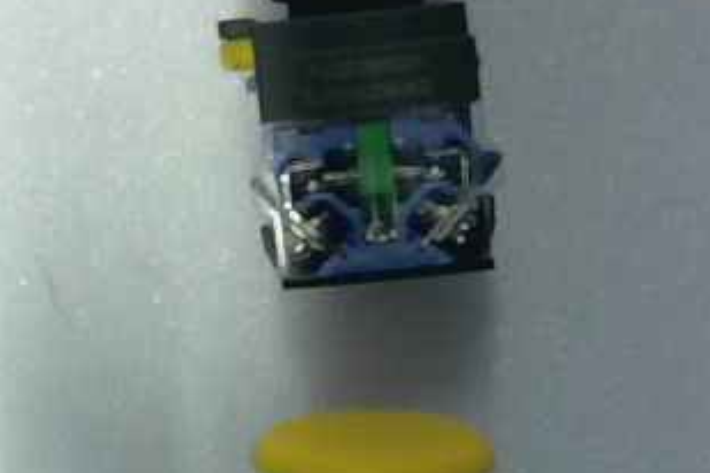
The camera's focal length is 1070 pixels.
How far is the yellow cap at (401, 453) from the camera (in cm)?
18.4
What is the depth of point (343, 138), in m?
0.156
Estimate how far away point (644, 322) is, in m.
0.187
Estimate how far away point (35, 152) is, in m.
0.185
